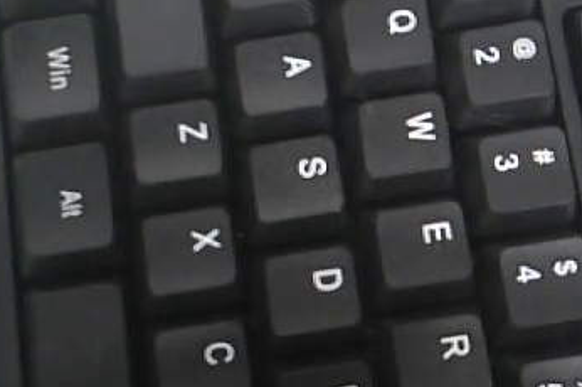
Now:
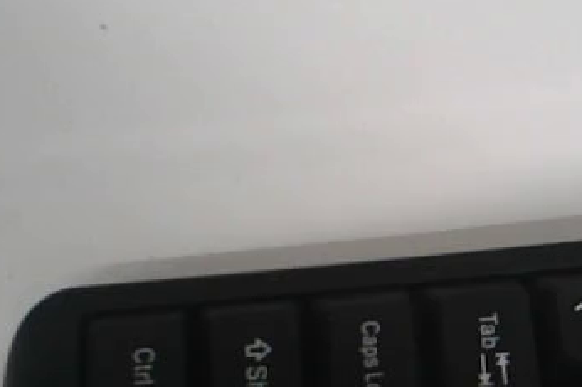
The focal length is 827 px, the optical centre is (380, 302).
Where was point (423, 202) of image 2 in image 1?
out of view
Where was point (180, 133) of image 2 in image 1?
out of view
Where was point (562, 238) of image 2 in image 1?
out of view
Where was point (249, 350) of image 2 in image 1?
out of view
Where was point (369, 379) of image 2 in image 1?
out of view
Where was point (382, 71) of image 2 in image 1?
out of view
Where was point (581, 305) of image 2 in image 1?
out of view
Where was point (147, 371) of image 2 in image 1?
out of view
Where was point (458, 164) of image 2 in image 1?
out of view
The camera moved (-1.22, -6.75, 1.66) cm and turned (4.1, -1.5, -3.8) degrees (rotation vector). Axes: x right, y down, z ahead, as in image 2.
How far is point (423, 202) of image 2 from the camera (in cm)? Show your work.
Match in image 1: out of view, so can't triangulate
Depth by eye ≈ 16.2 cm
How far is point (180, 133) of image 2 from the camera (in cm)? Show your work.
Match in image 1: out of view, so can't triangulate
Depth by eye ≈ 16.6 cm
